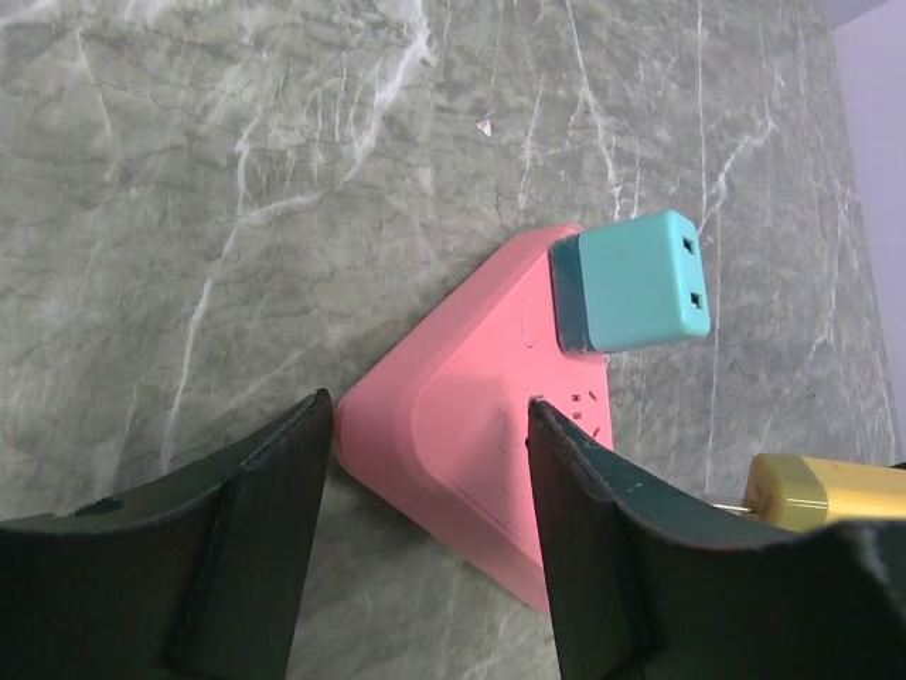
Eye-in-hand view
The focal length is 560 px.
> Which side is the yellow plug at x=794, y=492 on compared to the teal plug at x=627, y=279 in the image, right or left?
Right.
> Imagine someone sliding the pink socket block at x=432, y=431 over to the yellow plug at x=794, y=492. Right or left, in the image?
Right.
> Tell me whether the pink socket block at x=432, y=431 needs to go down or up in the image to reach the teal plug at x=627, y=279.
Up.
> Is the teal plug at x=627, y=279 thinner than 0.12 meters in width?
Yep.
